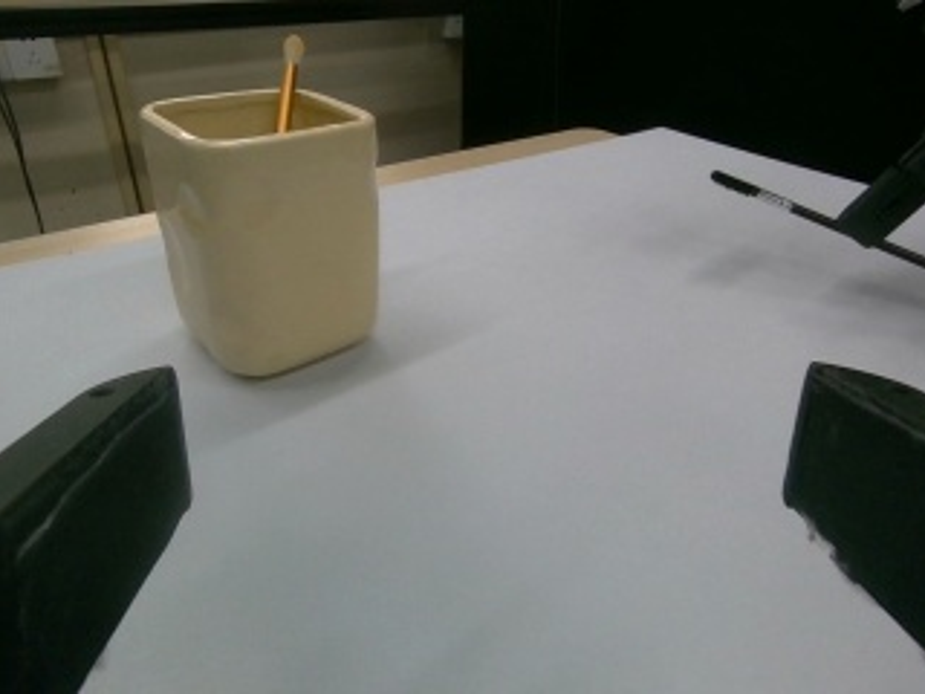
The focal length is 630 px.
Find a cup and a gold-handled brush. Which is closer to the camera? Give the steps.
Cup: at (267, 195), depth ≈ 24.1 cm
Gold-handled brush: at (293, 50), depth ≈ 29.9 cm
Compare the depths: 24.1 < 29.9
Closer: cup
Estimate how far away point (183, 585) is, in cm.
20.0
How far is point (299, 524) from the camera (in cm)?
22.3
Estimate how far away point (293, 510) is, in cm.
22.8
